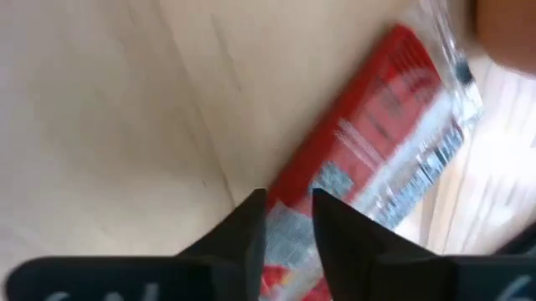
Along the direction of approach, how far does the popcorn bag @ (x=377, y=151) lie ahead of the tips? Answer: That'd be 0.9 inches.
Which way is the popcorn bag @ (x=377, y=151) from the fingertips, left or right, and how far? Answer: Best guess: 1.7 inches to the right.
